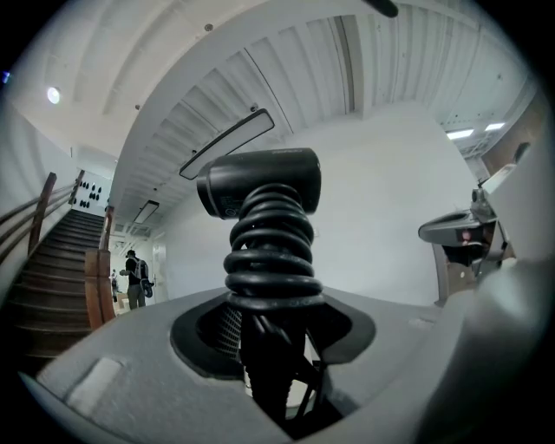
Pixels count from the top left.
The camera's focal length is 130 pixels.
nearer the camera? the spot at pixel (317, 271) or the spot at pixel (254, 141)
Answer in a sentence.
The spot at pixel (317, 271) sits closer.
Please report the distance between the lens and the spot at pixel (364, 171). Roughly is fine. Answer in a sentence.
That's 41in.
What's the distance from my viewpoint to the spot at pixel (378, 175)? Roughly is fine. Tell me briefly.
Looks like 39in.
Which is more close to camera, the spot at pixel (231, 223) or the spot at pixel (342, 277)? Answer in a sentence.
That would be the spot at pixel (342, 277).
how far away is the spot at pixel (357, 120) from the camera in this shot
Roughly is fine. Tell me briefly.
Depth: 45in.
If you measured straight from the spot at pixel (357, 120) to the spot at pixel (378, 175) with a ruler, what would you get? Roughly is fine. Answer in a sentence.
I'd say 30in.
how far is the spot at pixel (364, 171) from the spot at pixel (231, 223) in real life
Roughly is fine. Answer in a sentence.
I get 63in.
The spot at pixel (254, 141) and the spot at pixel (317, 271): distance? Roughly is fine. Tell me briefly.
Somewhere around 65in.
